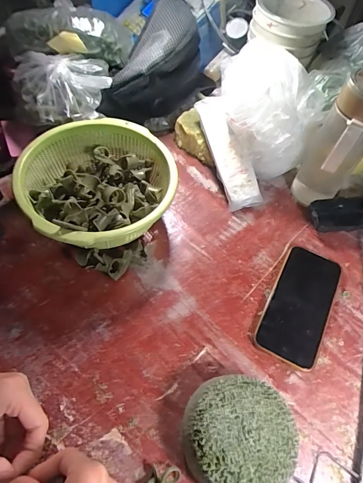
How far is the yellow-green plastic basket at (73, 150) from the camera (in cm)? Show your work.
Opposite edges: (12, 181), (178, 181)
Actual size across the view ≈ 22.1 cm
Apparent size = 178 - 12 = 166 px
Focal length ≈ 340 px
Distance = focal length × actual size / apparent size = 340 × 22.1 / 166 = 45.3 cm
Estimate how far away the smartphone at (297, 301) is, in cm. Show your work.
Opposite edges: (322, 256), (281, 358)
Actual size across the view ≈ 14.1 cm
Apparent size = √((322 - 281)² + (358 - 256)²) = 110 px
Distance = focal length × actual size / apparent size = 340 × 14.1 / 110 = 43.6 cm
